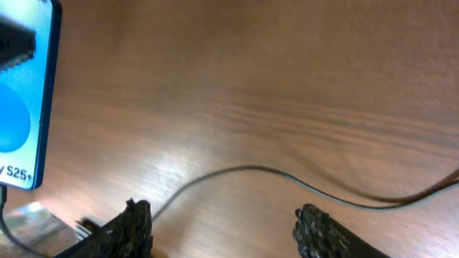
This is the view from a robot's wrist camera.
[INFO] left/right shift for the phone: 0.146m left
[INFO] wrist frame vert delta from the tool axis to the phone: 0.075m up
